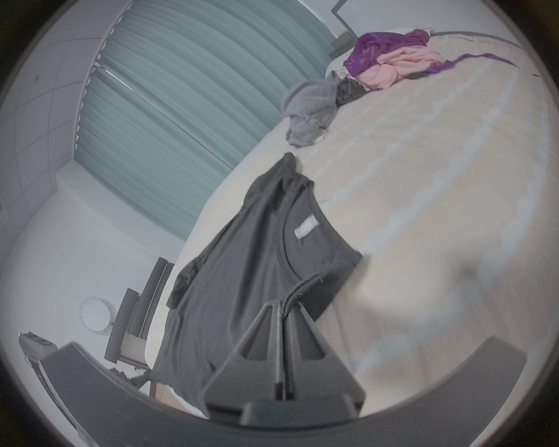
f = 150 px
Query: Depth difference? the spot at pixel (x=278, y=189) vs. the spot at pixel (x=401, y=320). Answer in a sentence.
Result: The front-to-back separation from the spot at pixel (x=401, y=320) back to the spot at pixel (x=278, y=189) is 20.2 cm.
Query: Depth difference? the spot at pixel (x=255, y=183) vs. the spot at pixel (x=378, y=242). Answer in a sentence.
Result: The front-to-back separation from the spot at pixel (x=378, y=242) back to the spot at pixel (x=255, y=183) is 25.9 cm.
Query: Depth difference? the spot at pixel (x=198, y=178) vs. the spot at pixel (x=352, y=107). Answer in a sentence.
Result: The front-to-back separation from the spot at pixel (x=352, y=107) back to the spot at pixel (x=198, y=178) is 135.7 cm.
Query: What distance separates the spot at pixel (x=255, y=183) from the spot at pixel (x=352, y=107)? Answer in a sentence.
Result: The distance separating the spot at pixel (x=255, y=183) and the spot at pixel (x=352, y=107) is roughly 30.8 cm.
Query: Tell me how far it is between the spot at pixel (x=278, y=189) and the spot at pixel (x=401, y=320). Answer in a sentence.
Result: Measured point to point, the spot at pixel (x=278, y=189) and the spot at pixel (x=401, y=320) are 25.1 cm apart.
Query: Can you tell if the spot at pixel (x=268, y=272) is more than 45 cm away from the camera? Yes or no?
Result: no
